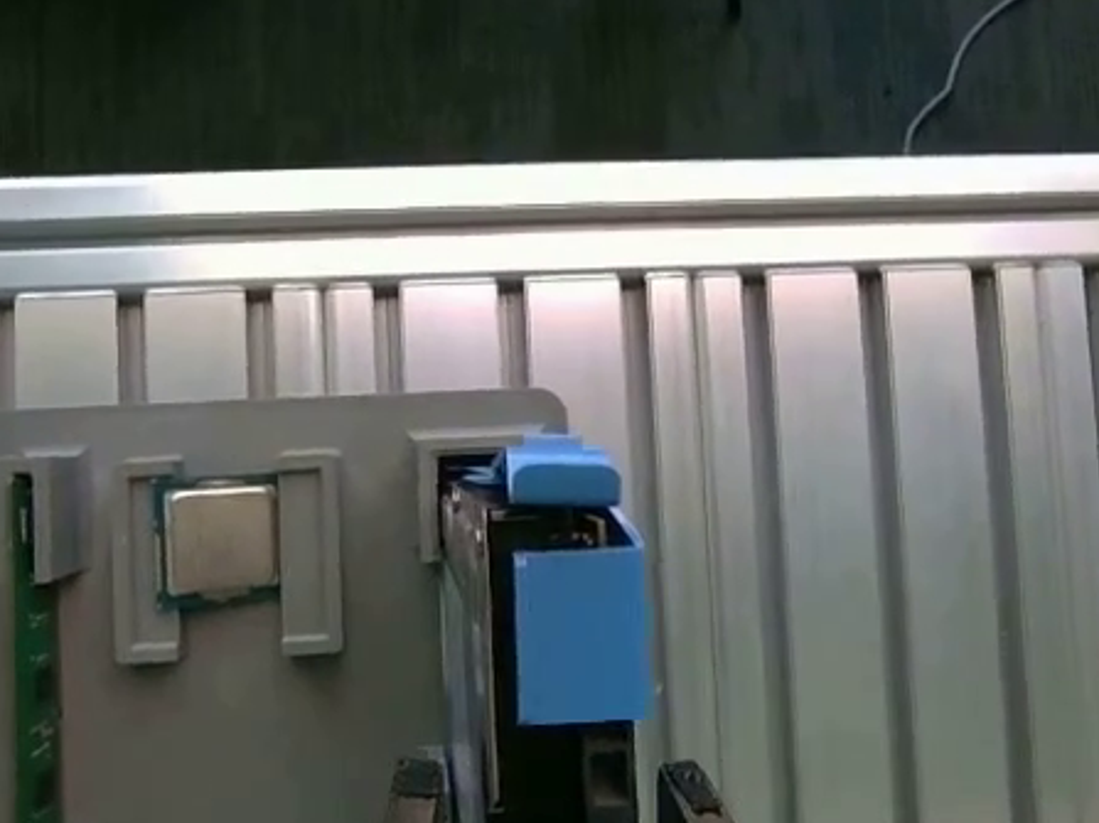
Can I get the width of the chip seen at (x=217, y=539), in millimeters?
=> It measures about 32 mm.
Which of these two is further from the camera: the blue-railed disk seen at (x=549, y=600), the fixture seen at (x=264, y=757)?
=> Looks like the fixture.
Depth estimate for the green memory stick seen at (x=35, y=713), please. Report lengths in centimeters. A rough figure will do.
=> Close to 27 cm.
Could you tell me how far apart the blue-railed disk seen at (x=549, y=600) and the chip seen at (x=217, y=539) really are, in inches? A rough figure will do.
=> About 6 in.
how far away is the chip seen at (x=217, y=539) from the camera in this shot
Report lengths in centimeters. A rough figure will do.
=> About 28 cm from the camera.
